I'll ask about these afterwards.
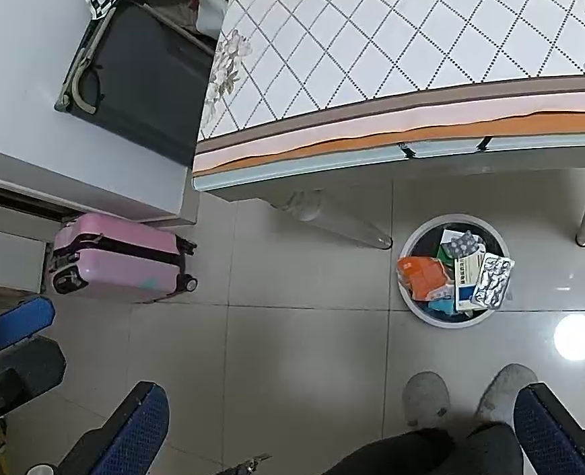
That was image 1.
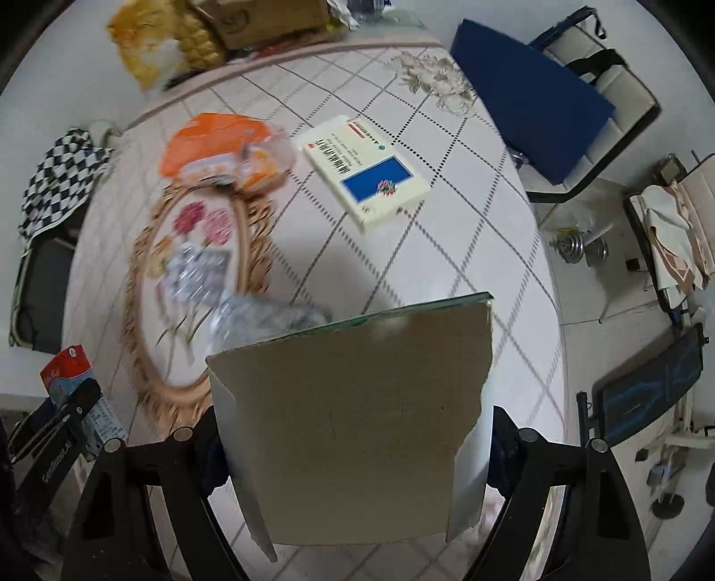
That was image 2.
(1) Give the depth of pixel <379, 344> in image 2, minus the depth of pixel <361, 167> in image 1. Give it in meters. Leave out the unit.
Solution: -0.43
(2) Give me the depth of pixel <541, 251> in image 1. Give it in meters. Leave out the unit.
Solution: 0.96
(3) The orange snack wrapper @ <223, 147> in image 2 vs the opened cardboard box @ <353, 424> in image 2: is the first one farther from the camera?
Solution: Yes.
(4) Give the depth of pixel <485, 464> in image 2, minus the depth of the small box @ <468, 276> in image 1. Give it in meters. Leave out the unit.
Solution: -0.73
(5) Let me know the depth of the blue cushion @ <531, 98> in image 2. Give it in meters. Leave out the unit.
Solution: 0.42
